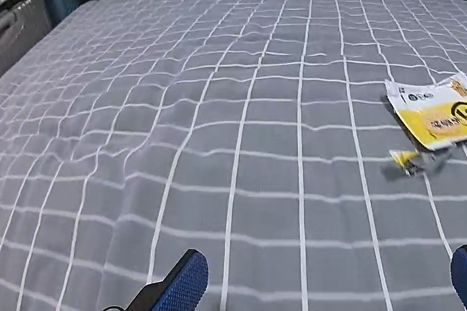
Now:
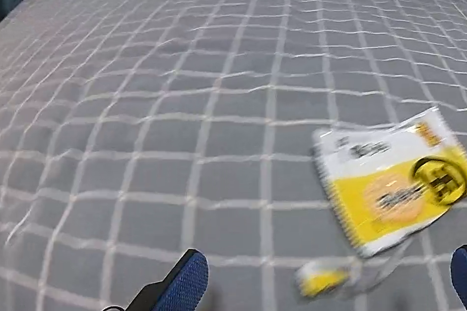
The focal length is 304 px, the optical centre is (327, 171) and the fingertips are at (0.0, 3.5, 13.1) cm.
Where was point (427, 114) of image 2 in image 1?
[458, 76]
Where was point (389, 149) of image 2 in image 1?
[435, 96]
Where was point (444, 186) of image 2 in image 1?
out of view
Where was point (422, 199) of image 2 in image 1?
[459, 124]
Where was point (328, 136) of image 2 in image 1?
[392, 87]
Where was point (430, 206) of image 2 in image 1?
[466, 127]
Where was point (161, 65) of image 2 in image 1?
[249, 49]
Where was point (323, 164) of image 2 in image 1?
[390, 103]
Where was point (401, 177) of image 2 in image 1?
[444, 112]
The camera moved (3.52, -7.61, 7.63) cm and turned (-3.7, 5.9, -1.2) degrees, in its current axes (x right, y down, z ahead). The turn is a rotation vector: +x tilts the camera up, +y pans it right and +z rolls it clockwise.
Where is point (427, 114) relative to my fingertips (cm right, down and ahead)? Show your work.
Same point in image 1: (458, 76)
Lens distortion: too large to triangulate
Depth by eye ~ 23.2 cm
Right of the camera ~ 8.0 cm
Down from the camera ~ -4.6 cm
Offset = (right, down, depth) - fingertips = (8.0, -4.6, 23.2) - (0.0, 3.5, 13.1) = (8.0, -8.1, 10.1) cm
Would closing now pinch that exact spot? no
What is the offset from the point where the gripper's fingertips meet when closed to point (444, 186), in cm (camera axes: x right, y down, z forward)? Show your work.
Same point in image 1: out of view, so can't triangulate
Depth by eye ~ 20.0 cm
Right of the camera ~ 8.1 cm
Down from the camera ~ 1.1 cm
Offset = (right, down, depth) - fingertips = (8.1, 1.1, 20.0) - (0.0, 3.5, 13.1) = (8.1, -2.4, 6.9) cm
Would closing now pinch that exact spot? no
